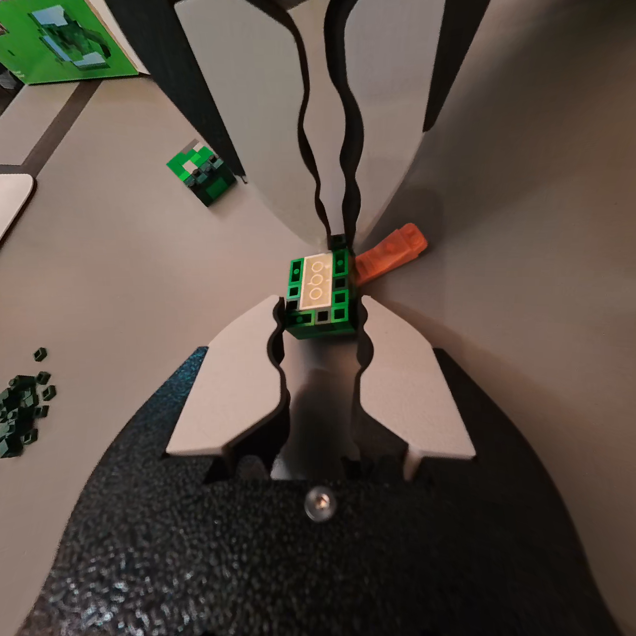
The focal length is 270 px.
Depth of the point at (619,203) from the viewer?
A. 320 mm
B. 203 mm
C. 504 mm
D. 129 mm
D
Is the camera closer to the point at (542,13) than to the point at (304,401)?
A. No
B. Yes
A
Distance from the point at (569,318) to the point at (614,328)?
15 mm
